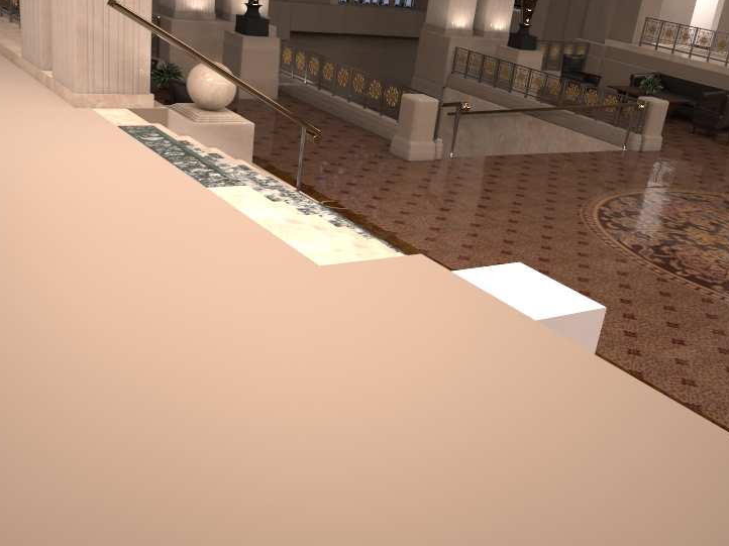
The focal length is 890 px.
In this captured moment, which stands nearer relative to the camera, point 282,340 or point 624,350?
point 282,340

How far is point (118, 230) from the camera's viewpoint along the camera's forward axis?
5409 mm

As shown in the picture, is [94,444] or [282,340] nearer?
[94,444]

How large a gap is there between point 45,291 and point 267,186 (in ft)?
11.0

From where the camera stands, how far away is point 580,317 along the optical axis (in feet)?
18.2

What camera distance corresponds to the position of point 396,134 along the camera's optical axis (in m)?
13.0

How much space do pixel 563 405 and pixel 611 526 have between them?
898 millimetres

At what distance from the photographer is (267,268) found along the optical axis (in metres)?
5.13

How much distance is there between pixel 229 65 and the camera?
1468 cm

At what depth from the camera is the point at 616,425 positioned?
3.89 meters

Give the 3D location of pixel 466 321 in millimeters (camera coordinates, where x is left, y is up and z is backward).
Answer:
(-552, -262, -4777)

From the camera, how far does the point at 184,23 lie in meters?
15.0

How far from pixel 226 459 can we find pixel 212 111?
260 inches

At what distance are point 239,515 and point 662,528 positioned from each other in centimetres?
154

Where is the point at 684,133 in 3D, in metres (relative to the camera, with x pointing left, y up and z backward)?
(-6.03, 2.61, -16.94)

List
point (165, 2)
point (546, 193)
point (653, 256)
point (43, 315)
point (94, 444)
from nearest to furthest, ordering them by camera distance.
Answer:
point (94, 444), point (43, 315), point (653, 256), point (546, 193), point (165, 2)

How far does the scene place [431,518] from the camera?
309 cm

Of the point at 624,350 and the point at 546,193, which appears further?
the point at 546,193

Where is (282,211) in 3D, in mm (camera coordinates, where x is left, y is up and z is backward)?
(564, 418, -6167)

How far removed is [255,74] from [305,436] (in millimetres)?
11792

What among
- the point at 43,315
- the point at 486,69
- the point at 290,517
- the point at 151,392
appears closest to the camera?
the point at 290,517

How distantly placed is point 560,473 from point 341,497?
0.92 meters

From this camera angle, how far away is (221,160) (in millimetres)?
8204
